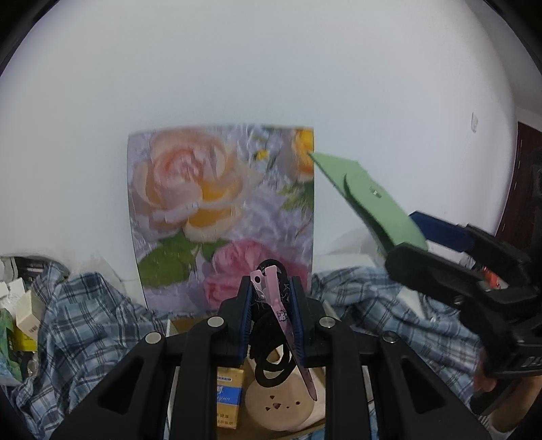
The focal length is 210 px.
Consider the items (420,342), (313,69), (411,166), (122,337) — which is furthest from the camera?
(411,166)

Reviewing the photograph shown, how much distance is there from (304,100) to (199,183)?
0.246 metres

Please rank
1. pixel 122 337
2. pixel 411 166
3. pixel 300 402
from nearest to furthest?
1. pixel 300 402
2. pixel 122 337
3. pixel 411 166

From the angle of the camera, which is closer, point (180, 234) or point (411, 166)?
point (180, 234)

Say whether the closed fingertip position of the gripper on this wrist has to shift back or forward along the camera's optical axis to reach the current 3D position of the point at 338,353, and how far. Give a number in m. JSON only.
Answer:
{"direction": "back", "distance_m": 0.070}

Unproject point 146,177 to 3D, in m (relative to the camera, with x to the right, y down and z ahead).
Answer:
(-0.186, -0.076, 0.264)

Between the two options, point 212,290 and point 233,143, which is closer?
point 233,143

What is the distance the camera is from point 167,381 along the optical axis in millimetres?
54

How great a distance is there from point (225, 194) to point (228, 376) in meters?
0.253

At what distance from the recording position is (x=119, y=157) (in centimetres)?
26.8

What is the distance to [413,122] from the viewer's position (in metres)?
0.431

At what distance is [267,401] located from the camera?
177 millimetres

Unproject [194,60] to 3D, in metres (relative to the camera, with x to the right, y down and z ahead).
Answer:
(-0.125, -0.276, 0.242)

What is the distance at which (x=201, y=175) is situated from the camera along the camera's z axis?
0.937 ft

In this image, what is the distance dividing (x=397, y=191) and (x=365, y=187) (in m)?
0.510

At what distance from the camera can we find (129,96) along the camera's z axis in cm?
23.0

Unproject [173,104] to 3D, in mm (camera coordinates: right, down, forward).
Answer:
(-158, -201, 266)

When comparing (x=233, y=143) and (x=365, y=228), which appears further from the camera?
(x=365, y=228)

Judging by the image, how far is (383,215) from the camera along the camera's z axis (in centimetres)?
9.8

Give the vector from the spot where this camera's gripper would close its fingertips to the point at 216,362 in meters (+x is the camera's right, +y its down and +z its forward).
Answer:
(-0.020, 0.016, -0.065)

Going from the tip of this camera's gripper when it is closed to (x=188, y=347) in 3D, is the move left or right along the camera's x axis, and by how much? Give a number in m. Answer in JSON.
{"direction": "left", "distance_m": 0.029}

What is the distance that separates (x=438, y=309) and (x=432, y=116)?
569 millimetres

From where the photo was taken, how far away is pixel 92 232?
0.977ft

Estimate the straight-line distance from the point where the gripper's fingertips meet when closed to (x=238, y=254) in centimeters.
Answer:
19.8

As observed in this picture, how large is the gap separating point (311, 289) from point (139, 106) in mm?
451

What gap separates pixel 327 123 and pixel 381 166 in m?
0.194

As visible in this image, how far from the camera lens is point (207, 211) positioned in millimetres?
298
